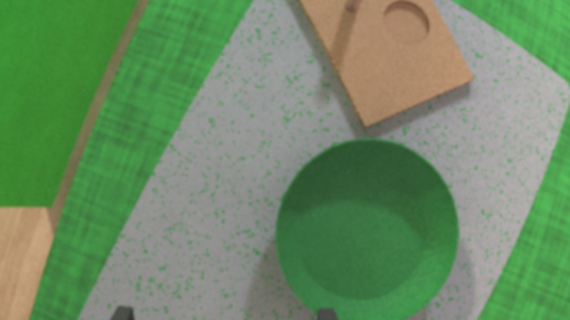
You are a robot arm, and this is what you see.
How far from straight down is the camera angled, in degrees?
7
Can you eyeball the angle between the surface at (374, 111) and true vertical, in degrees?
90
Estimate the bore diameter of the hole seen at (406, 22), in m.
0.04
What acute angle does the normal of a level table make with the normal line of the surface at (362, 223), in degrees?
0
